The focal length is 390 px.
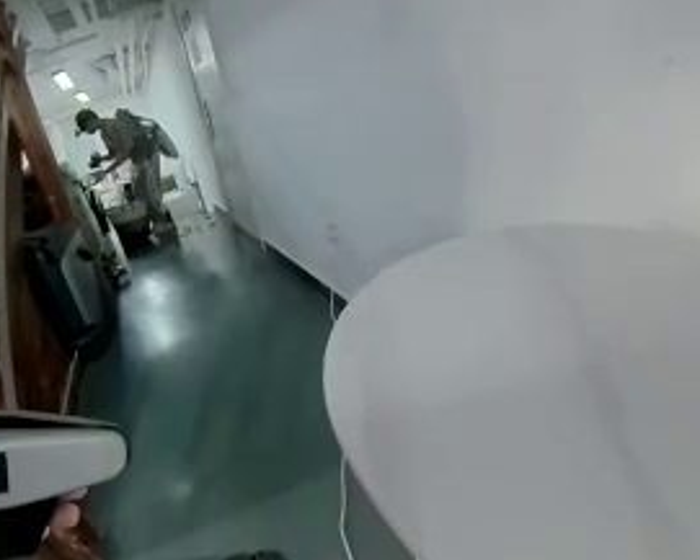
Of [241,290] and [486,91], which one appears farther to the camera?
[241,290]

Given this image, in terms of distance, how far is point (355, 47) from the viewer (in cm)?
116.7

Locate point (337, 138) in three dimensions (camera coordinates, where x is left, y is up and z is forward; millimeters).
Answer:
(37, 534, 1481)

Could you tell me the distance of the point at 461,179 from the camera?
0.988 metres

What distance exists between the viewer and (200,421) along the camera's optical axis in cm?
135.1

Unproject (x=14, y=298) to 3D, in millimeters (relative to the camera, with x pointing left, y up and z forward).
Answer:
(1334, -17, 1213)

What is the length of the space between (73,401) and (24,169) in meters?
1.689

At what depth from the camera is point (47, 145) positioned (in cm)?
207.7

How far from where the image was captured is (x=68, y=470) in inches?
5.18

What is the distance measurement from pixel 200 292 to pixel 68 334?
93.7 cm

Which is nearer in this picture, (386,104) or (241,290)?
(386,104)

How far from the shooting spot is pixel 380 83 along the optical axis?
1.130 meters

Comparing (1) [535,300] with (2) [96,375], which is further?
(2) [96,375]

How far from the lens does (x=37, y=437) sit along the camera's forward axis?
128mm

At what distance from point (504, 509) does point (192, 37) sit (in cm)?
366.0

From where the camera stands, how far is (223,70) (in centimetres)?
246.6

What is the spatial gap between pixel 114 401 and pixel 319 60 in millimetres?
1656

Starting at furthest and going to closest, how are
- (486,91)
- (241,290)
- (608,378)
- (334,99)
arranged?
(241,290) → (334,99) → (486,91) → (608,378)

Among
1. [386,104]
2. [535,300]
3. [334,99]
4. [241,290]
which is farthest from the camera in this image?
[241,290]

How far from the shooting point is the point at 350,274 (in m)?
1.789

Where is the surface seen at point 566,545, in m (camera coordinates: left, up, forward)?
(-0.112, -0.120, 0.157)

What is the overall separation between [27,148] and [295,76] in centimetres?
181.4

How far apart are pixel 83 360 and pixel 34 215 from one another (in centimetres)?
112.3
